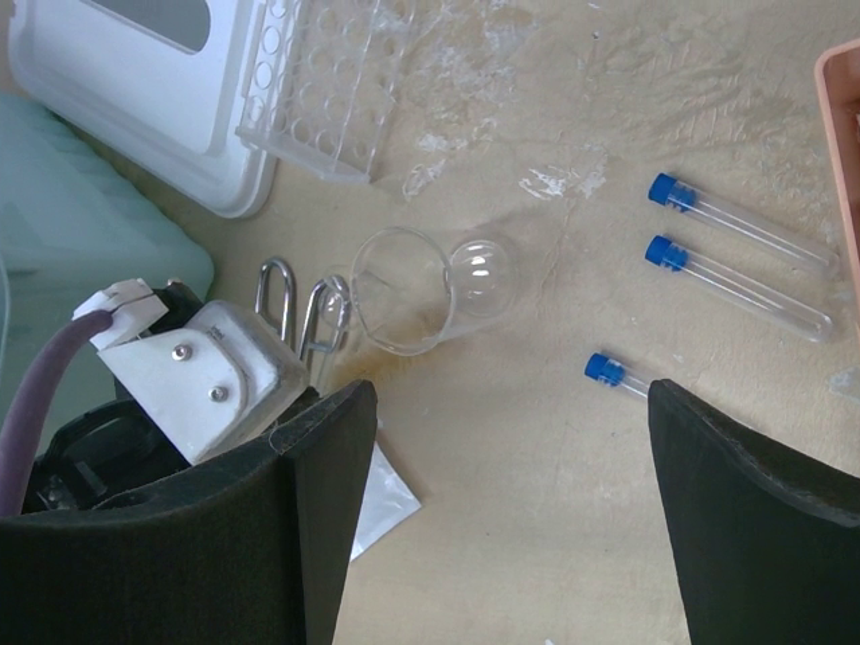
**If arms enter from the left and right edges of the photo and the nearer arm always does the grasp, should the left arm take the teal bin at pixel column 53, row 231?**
yes

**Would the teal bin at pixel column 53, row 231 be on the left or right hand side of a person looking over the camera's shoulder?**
left

